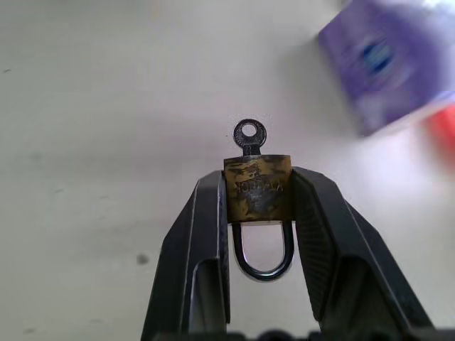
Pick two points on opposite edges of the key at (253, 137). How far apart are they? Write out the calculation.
Actual span: about 1.2 cm
Edge pixels: (233, 137), (266, 137)
Span in pixels = 266 - 233 = 33 px
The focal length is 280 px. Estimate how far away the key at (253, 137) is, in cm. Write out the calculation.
Depth = focal length * actual span / span in pixels = 280 * 1.2 / 33 = 10.2 cm
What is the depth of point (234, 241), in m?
0.094
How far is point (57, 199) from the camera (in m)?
0.121
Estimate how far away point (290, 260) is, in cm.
9.0
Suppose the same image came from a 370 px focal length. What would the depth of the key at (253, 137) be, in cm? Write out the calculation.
Depth = focal length * actual span / span in pixels = 370 * 1.2 / 33 = 13.5 cm
